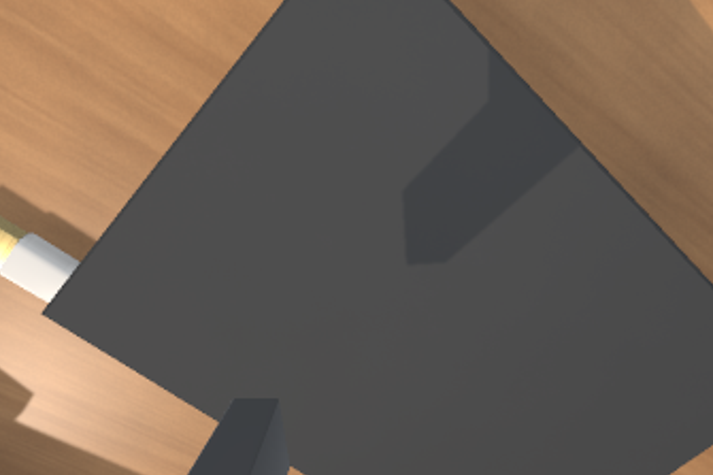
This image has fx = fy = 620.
the USB stick forward distance from tips along the tool axis: 2.0in
the box seen at (418, 277) forward distance from tips along the tool axis: 1.4in
the point at (688, 388) forward distance from tips along the tool axis: 1.5in
in-plane offset from the gripper's centerline to the box seen at (418, 277): 0.8in to the left, then 0.7in up
the USB stick in-plane end effector correction: 4.9in to the left, then 0.6in up
the point at (688, 388) left/right of gripper: Right
